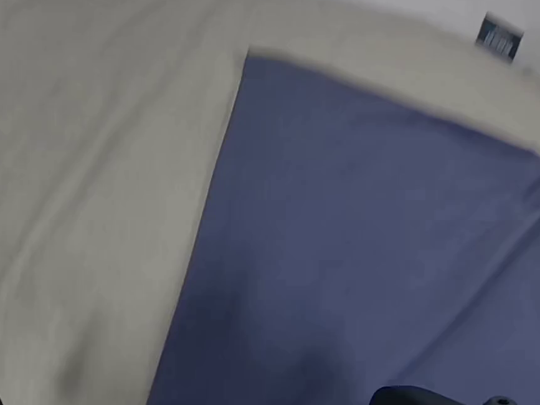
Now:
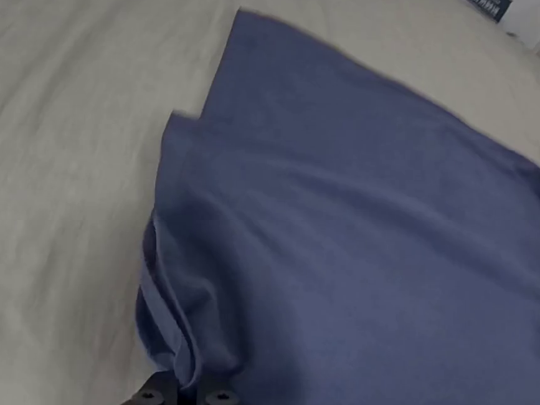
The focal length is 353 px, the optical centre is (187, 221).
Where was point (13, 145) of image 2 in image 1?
[54, 239]
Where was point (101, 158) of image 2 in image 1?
[131, 252]
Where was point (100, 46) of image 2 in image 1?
[130, 143]
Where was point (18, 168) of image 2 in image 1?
[59, 260]
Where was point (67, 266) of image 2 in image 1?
[101, 348]
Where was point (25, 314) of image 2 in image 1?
[64, 388]
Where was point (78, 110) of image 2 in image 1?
[111, 207]
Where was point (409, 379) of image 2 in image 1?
out of view
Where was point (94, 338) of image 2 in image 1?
out of view
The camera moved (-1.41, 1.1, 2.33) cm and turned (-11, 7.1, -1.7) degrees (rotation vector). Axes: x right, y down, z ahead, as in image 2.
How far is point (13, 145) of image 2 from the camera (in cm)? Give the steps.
Same point in image 1: (54, 239)
Lens distortion: too large to triangulate
Depth ≈ 18.4 cm
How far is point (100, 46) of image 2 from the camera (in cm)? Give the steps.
Same point in image 1: (130, 143)
Lens distortion: too large to triangulate
Depth ≈ 23.8 cm
